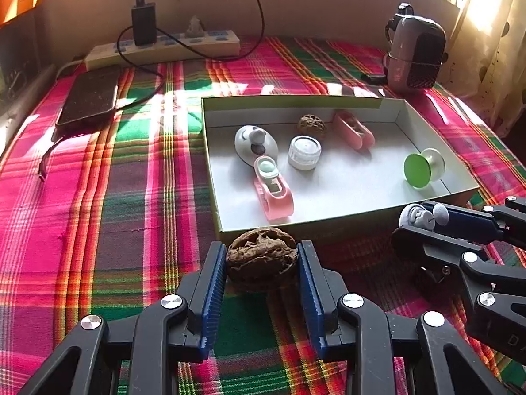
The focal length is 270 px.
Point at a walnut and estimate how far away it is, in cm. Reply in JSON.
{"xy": [261, 261], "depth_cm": 10.5}
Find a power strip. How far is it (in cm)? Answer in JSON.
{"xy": [216, 43], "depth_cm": 38.8}
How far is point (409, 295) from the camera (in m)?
0.16
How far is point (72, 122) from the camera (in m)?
0.24
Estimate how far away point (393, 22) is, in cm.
34.8
